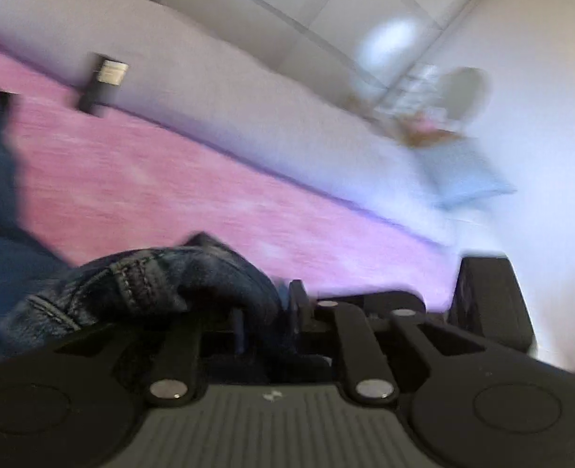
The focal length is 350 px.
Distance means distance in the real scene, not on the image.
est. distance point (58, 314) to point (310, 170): 925 millimetres
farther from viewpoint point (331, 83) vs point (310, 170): point (331, 83)
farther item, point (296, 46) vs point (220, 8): point (296, 46)
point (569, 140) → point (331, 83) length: 1494 millimetres
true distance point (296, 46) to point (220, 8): 519 millimetres
